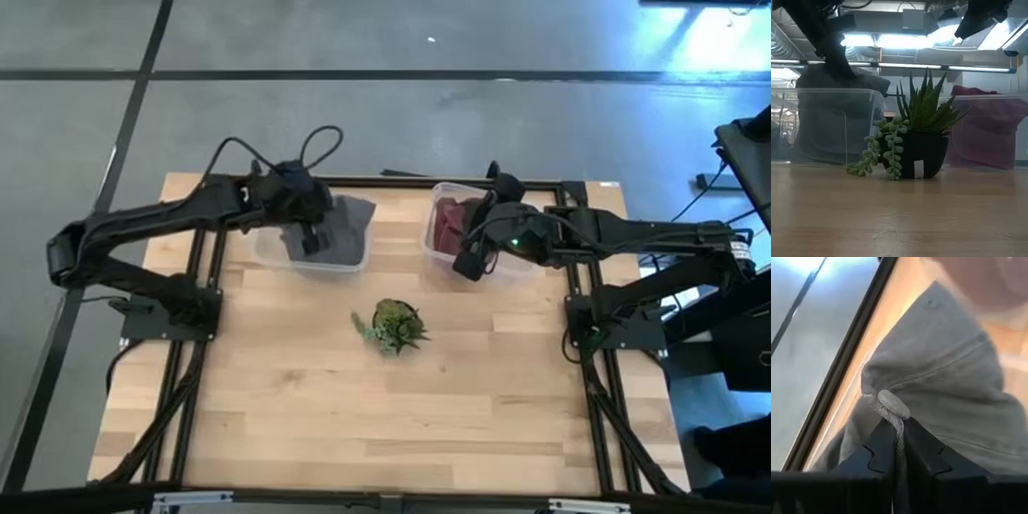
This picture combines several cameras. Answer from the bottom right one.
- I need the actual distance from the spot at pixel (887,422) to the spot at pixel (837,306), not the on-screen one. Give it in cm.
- 173.1 cm
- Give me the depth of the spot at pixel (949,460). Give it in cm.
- Depth: 6.7 cm.
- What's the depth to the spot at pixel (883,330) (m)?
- Roughly 0.396 m from the viewpoint.
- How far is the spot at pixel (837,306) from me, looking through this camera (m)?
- Roughly 1.656 m from the viewpoint.
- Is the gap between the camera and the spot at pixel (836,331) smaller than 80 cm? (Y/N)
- N
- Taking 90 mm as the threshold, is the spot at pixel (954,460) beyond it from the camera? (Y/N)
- N
